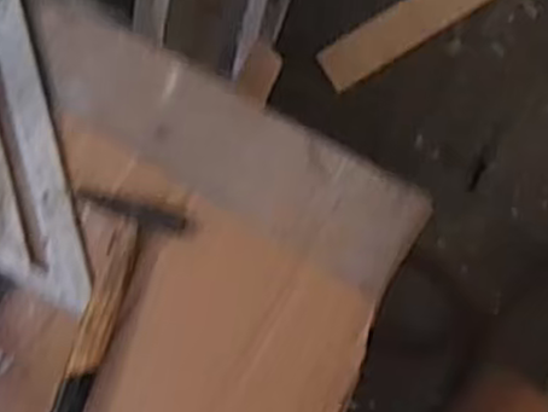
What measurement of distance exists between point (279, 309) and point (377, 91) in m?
0.831

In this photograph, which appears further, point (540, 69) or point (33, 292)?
point (540, 69)

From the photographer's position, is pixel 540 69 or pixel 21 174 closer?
pixel 21 174

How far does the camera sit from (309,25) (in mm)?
1384

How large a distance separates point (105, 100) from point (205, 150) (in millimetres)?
80

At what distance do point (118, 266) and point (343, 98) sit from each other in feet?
2.701

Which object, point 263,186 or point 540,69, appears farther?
point 540,69

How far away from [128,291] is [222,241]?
7.3cm

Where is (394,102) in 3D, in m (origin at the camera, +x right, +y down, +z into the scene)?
(0.184, -0.158, 1.387)

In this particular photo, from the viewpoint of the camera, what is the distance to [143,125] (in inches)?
24.97

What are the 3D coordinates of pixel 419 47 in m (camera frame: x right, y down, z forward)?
(0.223, -0.242, 1.389)

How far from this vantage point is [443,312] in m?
1.377

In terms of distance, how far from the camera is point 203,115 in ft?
2.065

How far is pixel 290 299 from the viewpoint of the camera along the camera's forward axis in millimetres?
611

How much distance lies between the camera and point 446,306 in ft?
4.513

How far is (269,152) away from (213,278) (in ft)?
0.307

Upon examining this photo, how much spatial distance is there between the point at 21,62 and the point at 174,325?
21.2 centimetres

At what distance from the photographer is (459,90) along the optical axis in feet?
4.516

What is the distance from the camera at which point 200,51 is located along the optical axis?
119.8cm

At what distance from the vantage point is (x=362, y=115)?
4.550ft

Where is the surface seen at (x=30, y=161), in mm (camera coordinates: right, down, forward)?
(-167, -31, 633)
